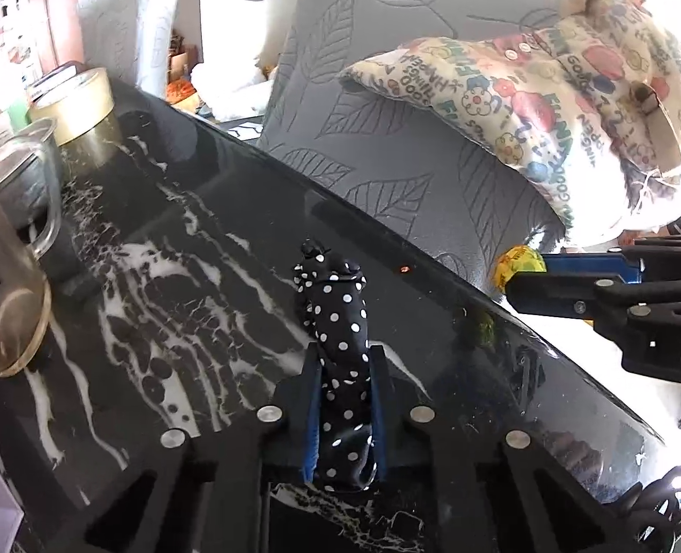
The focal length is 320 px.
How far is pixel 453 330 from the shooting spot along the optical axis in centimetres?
14.7

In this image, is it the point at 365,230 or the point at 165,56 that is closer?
the point at 365,230

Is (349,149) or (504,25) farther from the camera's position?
(349,149)

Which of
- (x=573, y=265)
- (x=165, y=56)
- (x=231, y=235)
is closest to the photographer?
(x=573, y=265)

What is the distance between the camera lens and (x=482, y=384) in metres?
0.13

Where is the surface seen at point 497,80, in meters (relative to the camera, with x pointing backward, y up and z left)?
(-0.174, 0.140, -0.113)

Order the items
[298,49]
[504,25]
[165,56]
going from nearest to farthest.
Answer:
[504,25] → [298,49] → [165,56]

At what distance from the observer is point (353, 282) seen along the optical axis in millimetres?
122

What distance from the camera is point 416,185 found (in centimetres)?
30.9

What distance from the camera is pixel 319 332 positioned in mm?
115

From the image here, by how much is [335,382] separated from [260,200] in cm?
12.3

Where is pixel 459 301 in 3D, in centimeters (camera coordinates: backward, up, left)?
(-15.7, -1.4, -6.2)

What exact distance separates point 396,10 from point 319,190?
0.821 ft

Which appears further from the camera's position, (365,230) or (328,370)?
(365,230)

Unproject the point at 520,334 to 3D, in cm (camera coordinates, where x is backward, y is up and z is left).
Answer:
(-14.9, -3.2, -9.7)

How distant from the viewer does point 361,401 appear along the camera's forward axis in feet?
0.34

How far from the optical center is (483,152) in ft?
0.85

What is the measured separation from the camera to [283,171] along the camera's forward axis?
0.20 metres

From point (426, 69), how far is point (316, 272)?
18.3 cm

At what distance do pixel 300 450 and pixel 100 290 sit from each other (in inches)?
5.56

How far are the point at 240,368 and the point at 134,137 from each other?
23.3 cm

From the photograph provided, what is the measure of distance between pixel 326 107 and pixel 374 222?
0.23 meters

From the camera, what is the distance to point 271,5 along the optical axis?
138.7 centimetres
